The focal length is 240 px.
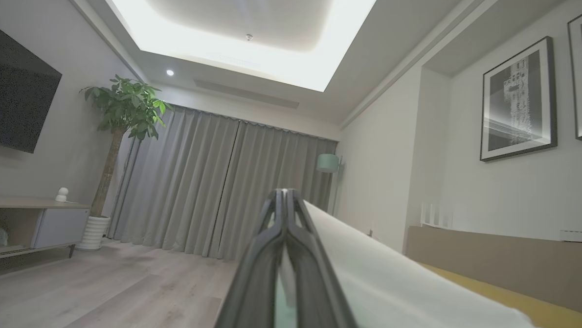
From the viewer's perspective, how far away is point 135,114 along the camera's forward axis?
2604 millimetres

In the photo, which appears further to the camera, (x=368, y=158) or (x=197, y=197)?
(x=197, y=197)

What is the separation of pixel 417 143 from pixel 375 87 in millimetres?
1158

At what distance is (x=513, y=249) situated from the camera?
94.2cm

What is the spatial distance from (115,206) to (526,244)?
3.97m

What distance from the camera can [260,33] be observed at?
2404mm

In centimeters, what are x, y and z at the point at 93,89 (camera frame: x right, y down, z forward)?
(-198.3, -75.3, 231.6)

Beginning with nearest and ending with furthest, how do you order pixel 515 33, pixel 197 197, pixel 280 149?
pixel 515 33
pixel 197 197
pixel 280 149

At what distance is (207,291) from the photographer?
1.97 metres

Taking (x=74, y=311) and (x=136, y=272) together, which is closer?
(x=74, y=311)

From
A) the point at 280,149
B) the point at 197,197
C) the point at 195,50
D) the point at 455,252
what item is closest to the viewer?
the point at 455,252

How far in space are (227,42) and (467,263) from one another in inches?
109.60

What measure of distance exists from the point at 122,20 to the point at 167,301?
2615 mm

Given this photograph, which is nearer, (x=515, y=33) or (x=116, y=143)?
(x=515, y=33)

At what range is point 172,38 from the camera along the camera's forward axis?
264.6 centimetres

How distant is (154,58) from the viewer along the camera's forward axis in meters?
2.94

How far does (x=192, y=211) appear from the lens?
3257 mm

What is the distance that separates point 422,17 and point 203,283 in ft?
9.45

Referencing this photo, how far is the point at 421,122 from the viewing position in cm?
184.9

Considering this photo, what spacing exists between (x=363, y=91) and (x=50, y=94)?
299.1 centimetres

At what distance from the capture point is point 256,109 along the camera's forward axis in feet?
12.00

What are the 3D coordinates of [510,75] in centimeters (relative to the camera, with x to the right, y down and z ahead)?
(131.3, -53.2, 143.5)

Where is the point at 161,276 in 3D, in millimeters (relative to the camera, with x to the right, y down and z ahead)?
(-1203, 1043, 2095)
